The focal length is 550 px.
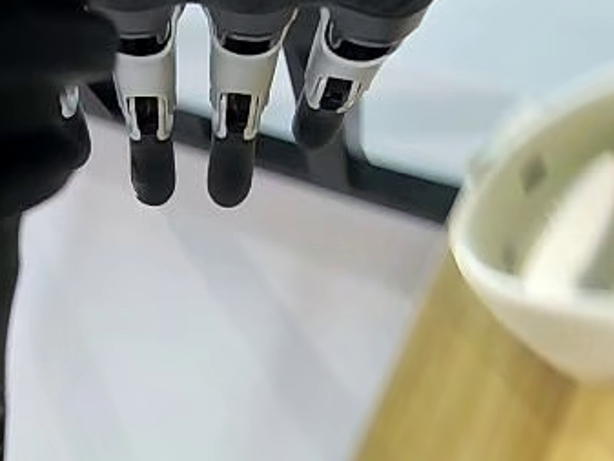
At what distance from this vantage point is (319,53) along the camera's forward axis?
13.3cm

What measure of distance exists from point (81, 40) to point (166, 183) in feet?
0.390

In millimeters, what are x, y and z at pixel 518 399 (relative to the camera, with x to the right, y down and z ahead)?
(98, 81, 290)

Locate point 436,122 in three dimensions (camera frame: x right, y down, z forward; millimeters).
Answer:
(86, -74, 401)

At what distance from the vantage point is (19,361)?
1.341 ft

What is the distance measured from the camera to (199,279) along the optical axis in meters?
0.402

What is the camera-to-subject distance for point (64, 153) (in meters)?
0.056

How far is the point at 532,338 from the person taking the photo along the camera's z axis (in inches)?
8.86

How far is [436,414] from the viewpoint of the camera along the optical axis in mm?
298

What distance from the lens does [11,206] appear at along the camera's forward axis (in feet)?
0.167

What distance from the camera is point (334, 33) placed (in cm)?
12.0

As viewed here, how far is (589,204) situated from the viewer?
20.3 cm

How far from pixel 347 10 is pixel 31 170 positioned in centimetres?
6.3

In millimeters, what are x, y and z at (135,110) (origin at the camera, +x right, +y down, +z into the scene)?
(-46, -33, 143)

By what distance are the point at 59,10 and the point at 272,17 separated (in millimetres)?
76
